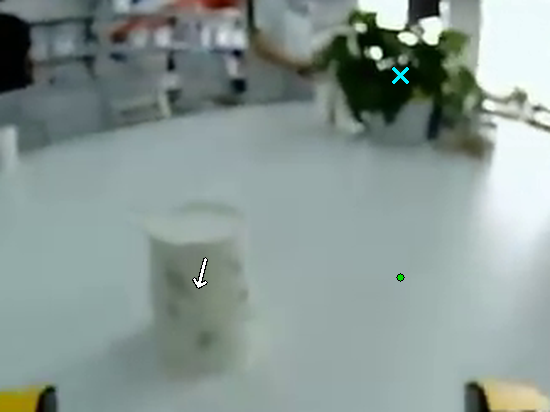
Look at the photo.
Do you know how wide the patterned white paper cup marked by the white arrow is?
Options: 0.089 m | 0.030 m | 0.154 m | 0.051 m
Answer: 0.051 m
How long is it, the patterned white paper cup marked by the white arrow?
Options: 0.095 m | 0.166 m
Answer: 0.095 m
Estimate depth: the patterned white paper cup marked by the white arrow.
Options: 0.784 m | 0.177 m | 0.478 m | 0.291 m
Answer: 0.177 m
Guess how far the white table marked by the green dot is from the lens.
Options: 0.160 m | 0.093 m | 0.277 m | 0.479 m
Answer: 0.277 m
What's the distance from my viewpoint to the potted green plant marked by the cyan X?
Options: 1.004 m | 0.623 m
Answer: 0.623 m
